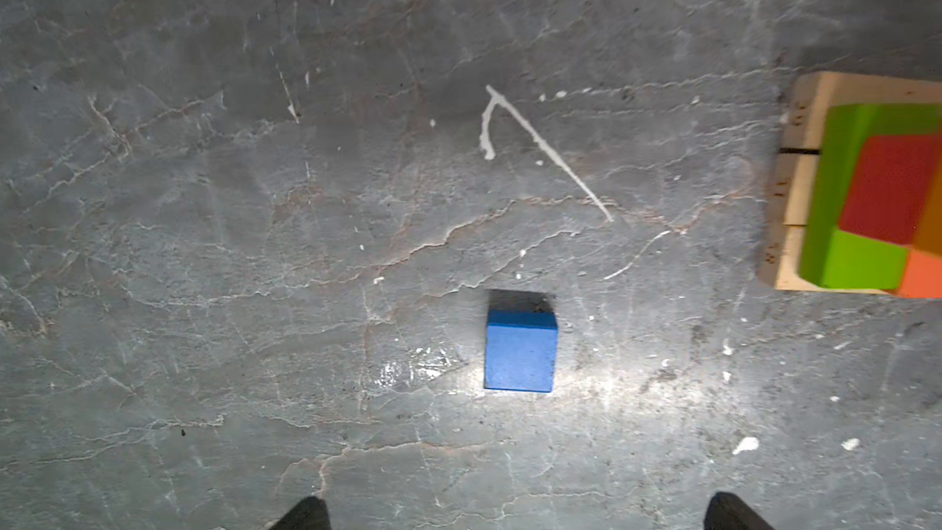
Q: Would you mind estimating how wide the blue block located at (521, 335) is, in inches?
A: 1.1 inches.
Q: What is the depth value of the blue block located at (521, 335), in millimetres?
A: 175 millimetres.
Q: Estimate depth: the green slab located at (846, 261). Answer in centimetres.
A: 15.4 centimetres.
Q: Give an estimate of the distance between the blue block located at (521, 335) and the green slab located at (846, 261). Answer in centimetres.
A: 12.2 centimetres.
